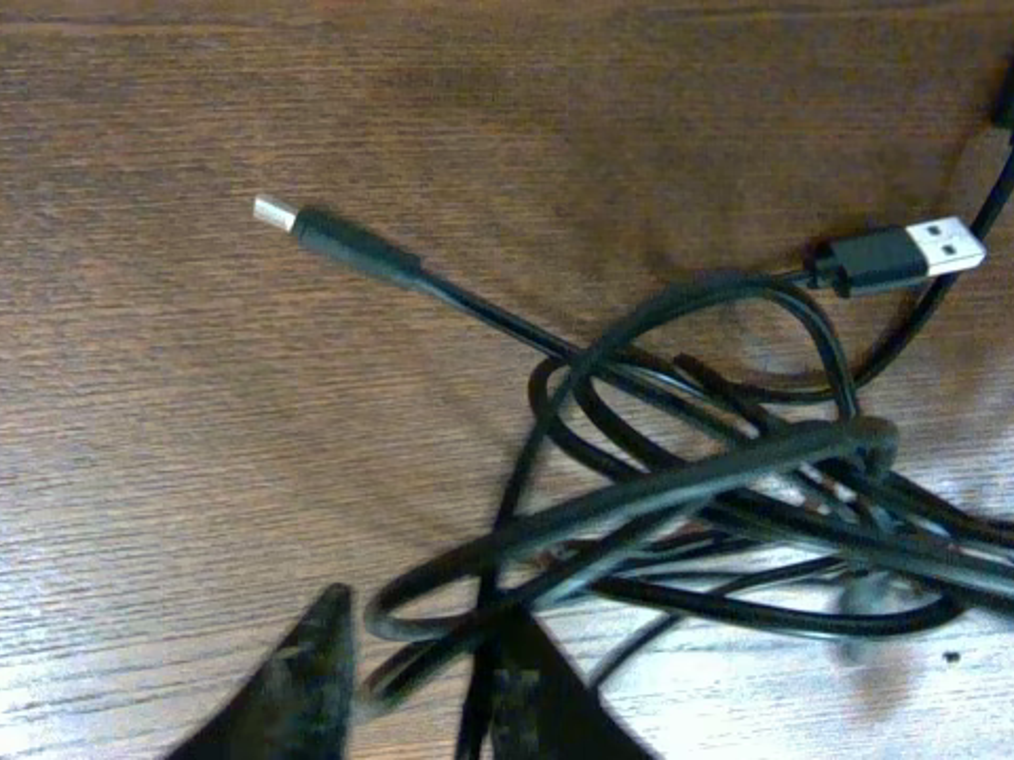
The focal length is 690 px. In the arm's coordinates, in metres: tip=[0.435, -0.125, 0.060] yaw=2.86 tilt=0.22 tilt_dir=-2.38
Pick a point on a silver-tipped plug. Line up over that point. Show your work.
Silver-tipped plug: pixel (275, 212)
Spot straight below the gripper: (397, 449)
Offset right in the picture ≈ -0.026 m
Offset up in the picture ≈ 0.053 m
Picture right, in the arm's axes = (cos(yaw), sin(yaw)) = (cos(2.86), sin(2.86)) = (-0.961, 0.278)
Picture up, in the arm's axes = (-sin(yaw), cos(yaw)) = (-0.278, -0.961)
Move = offset right · picture right + offset up · picture up = -0.026 · (-0.961, 0.278) + 0.053 · (-0.278, -0.961) = (0.010, -0.058) m
Target = tip + move = (0.435, -0.125) + (0.010, -0.058) = (0.445, -0.183) m
Distance to move = √(0.010² + (-0.058)²) = 0.059 m
Lined up already (within 0.02 m)? 0.059 ≥ 0.02, so no
